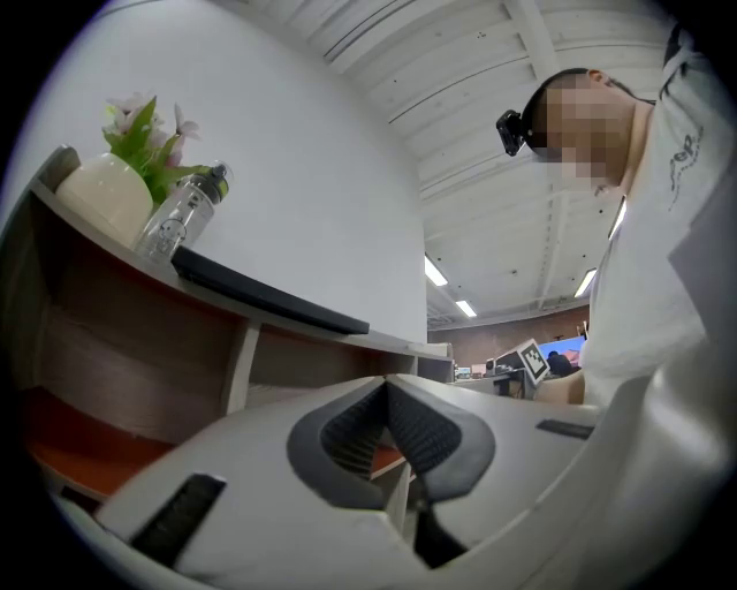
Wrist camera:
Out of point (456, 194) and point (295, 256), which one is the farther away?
point (456, 194)

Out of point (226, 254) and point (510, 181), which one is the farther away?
point (510, 181)

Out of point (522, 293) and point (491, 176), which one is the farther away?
point (522, 293)

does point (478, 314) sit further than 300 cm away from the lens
yes

